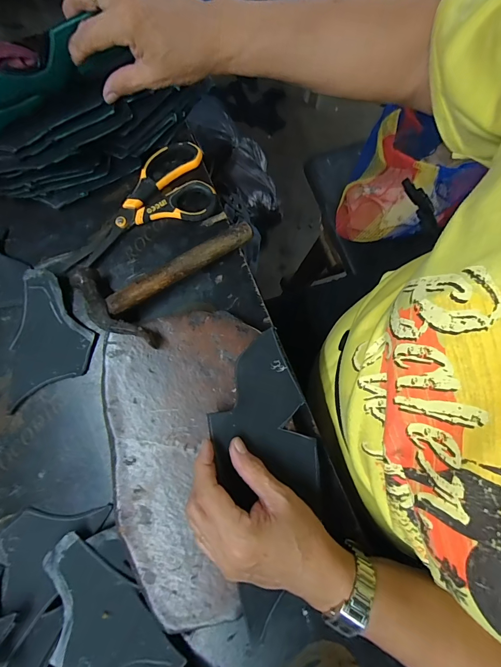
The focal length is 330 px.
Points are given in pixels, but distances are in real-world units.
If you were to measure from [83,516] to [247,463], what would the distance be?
17.4 cm

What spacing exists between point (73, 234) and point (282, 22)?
29.6cm

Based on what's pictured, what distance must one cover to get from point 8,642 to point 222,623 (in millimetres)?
176

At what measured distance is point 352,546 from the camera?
0.303 m

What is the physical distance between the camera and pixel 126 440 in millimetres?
318

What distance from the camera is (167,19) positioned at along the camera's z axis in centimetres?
26.5

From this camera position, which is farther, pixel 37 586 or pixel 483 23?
pixel 37 586

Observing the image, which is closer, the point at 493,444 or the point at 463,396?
the point at 493,444

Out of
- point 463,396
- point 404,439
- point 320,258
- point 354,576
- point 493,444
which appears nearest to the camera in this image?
point 493,444

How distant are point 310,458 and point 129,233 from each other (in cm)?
30.4

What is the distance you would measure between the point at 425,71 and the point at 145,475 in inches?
17.46

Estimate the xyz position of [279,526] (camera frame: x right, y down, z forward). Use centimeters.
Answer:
(2.2, 14.6, 25.8)

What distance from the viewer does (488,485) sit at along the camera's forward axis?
0.181 m

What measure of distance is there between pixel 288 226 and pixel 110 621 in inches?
43.43

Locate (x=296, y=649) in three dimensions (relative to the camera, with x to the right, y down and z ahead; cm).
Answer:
(4.2, 28.2, 30.7)

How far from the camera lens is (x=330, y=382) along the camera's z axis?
0.379 m

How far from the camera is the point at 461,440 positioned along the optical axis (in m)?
0.199

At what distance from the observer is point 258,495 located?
0.279 meters

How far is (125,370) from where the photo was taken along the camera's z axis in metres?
0.330

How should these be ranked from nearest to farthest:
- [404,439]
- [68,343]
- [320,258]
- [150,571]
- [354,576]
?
[404,439] → [354,576] → [150,571] → [68,343] → [320,258]

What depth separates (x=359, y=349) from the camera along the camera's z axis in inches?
12.13

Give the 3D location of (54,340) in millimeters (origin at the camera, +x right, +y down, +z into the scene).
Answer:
(-206, 7, 349)

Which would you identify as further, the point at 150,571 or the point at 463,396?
the point at 150,571
